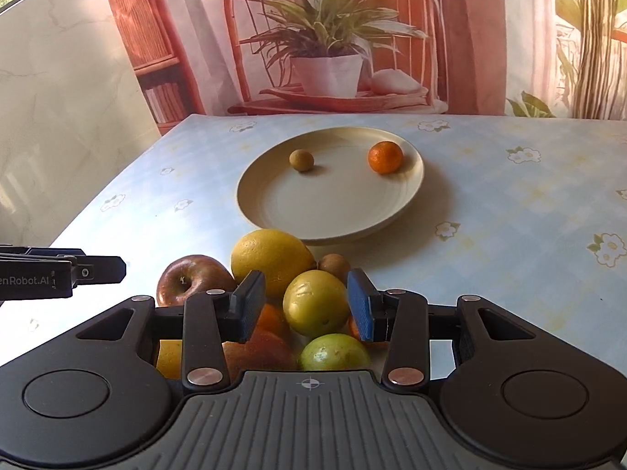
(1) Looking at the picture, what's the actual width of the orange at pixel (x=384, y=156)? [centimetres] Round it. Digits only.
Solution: 4
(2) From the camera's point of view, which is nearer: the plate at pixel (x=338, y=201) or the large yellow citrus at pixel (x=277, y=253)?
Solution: large yellow citrus
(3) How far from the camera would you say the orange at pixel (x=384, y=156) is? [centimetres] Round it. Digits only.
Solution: 35
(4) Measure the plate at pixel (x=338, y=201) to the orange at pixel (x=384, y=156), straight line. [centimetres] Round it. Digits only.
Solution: 7
